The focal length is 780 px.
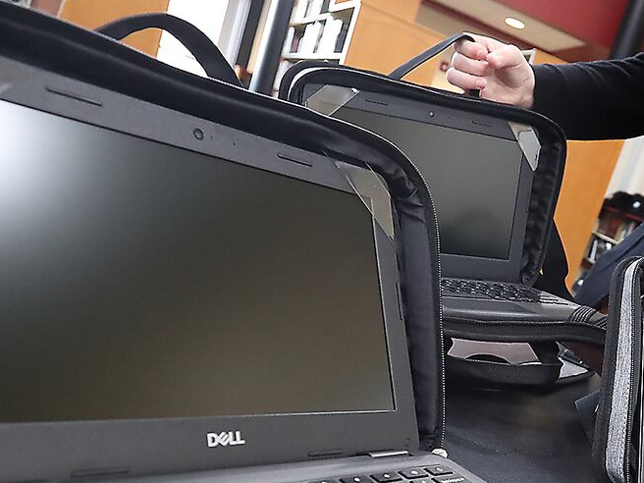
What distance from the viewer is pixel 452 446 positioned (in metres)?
0.69

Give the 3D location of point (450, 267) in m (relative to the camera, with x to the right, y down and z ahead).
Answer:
(0.17, 0.03, 1.01)

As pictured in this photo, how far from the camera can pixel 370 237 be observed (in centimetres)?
59

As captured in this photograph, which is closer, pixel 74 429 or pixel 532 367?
pixel 74 429

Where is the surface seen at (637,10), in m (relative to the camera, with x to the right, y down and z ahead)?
(2.36, -1.74, 5.74)

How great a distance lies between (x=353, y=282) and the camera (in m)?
0.57

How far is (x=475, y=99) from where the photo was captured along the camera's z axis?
1.06 metres

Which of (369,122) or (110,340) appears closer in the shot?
(110,340)

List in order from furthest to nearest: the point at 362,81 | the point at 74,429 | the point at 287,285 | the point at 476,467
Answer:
1. the point at 362,81
2. the point at 476,467
3. the point at 287,285
4. the point at 74,429

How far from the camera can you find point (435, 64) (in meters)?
5.15

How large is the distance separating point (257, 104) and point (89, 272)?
15 centimetres

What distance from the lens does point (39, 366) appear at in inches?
16.6

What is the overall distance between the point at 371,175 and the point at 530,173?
58 cm

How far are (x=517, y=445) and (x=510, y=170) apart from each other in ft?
1.55

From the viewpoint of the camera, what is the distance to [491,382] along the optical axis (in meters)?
0.89

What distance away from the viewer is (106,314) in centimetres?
45

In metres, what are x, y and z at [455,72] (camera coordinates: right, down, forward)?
(0.18, -0.22, 1.05)

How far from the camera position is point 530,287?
3.53ft

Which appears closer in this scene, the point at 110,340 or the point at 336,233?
the point at 110,340

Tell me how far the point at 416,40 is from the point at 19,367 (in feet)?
16.9

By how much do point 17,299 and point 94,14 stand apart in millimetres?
5146

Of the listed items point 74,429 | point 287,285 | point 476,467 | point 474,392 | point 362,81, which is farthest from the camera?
point 362,81

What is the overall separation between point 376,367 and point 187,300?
0.15 metres
